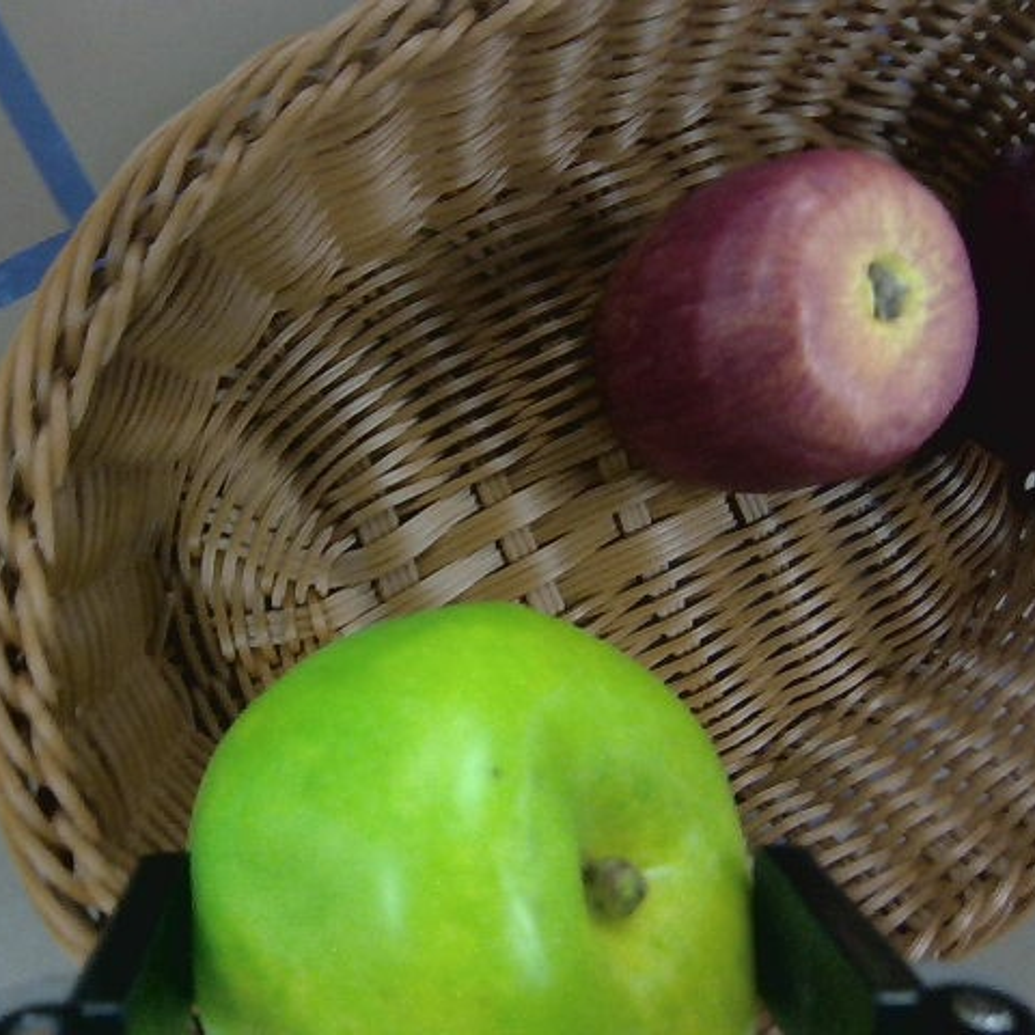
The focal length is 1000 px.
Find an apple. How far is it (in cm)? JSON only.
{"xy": [466, 829], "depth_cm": 12.5}
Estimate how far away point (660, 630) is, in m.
0.27
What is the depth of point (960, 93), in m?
0.28
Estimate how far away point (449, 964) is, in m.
0.12
